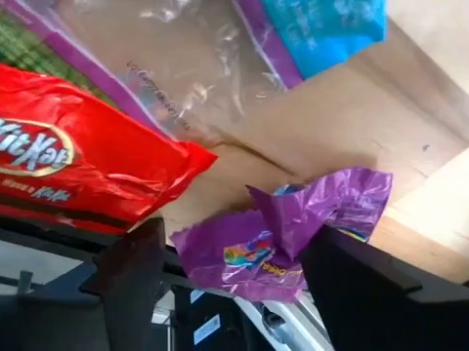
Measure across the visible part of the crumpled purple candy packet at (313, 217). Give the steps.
Actual span ≈ 6.8 cm
Edges: (199, 287), (387, 173)
Span in the image = √((387 − 199)² + (287 − 173)²) = 220 px
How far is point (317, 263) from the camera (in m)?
0.091
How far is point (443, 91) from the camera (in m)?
0.079
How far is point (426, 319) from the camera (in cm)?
5.3
